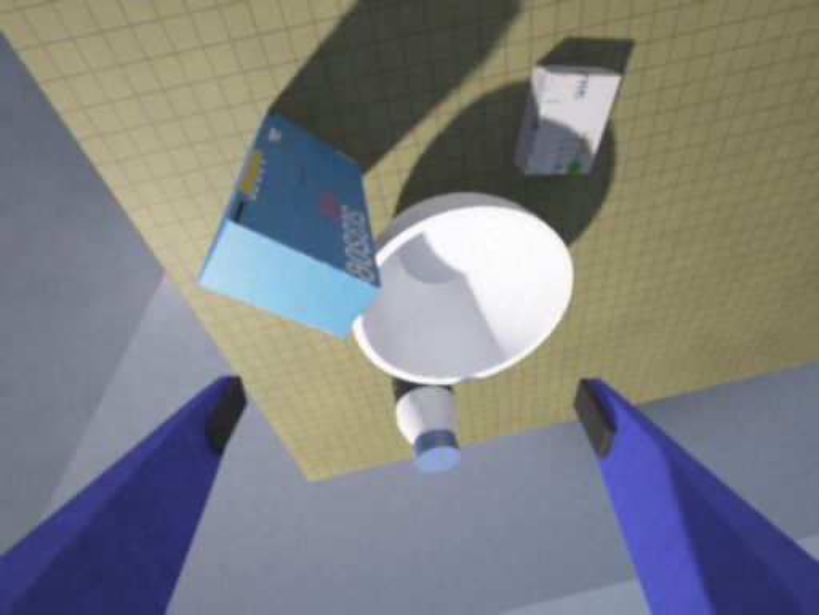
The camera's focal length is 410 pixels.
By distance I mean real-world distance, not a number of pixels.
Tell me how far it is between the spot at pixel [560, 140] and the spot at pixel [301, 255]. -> 171 mm
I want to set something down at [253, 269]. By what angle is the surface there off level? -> 0°
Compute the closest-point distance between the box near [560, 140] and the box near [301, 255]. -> 96 mm
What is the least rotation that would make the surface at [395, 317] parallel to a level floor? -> 61°
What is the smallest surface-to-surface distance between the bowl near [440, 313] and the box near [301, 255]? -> 14 mm
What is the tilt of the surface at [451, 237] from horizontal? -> 0°
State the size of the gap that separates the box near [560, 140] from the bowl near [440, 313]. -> 22 mm
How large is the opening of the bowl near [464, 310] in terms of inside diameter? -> 120 mm
